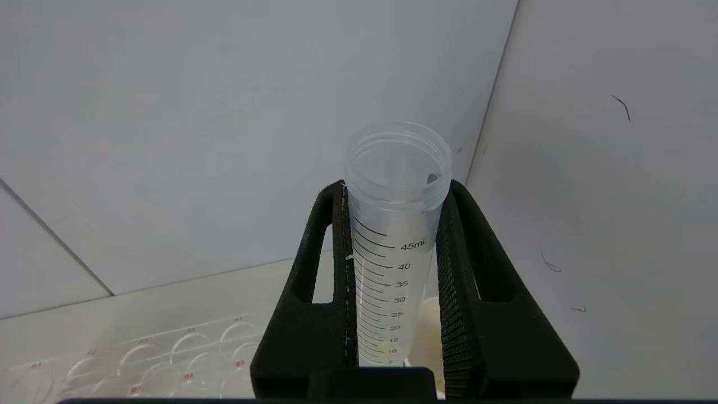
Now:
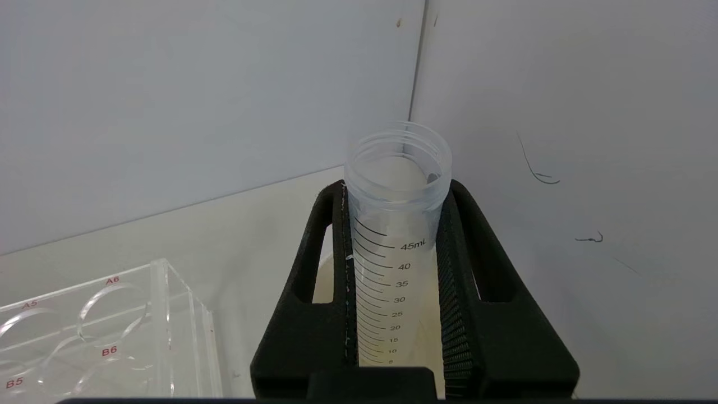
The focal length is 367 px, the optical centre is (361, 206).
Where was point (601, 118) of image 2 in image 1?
[585, 242]
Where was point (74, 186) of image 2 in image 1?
[238, 242]
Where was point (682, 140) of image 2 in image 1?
[623, 265]
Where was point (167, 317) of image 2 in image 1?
hidden
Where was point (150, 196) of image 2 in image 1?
[278, 250]
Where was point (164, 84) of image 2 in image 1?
[310, 186]
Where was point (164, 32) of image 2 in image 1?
[320, 159]
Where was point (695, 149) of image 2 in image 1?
[629, 271]
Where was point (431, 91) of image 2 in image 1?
[479, 193]
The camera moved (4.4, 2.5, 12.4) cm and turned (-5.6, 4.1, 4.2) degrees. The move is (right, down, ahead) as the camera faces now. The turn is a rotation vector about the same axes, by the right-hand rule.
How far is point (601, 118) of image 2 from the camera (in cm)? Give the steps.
In image 1: (585, 242)
Lens distortion: small
Corrected for the turn = (585, 242) rotated by (5.6, -4.1, -4.2) degrees = (551, 190)
Shift in y = 190 - 118 = 72 px
Pixels from centre = 190 - 206 = -16 px
Depth = (focal length × move down - pixels from centre × move ahead) / shift = (367 × 2.5 - (-16) × 12.4) / 72 = (917.5 - (-198.4)) / 72 = 1115.9 / 72 = 15.5 cm
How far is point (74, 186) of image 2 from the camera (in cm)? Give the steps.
In image 1: (238, 242)
Lens distortion: small
Corrected for the turn = (238, 242) rotated by (5.6, -4.1, -4.2) degrees = (211, 217)
Shift in x = 211 - 74 = 137 px
Pixels from centre = 211 - 361 = -150 px
Depth = (focal length × move right - pixels from centre × move ahead) / shift = (367 × 4.4 - (-150) × 12.4) / 137 = (1614.8 - (-1860)) / 137 = 3474.8 / 137 = 25.4 cm
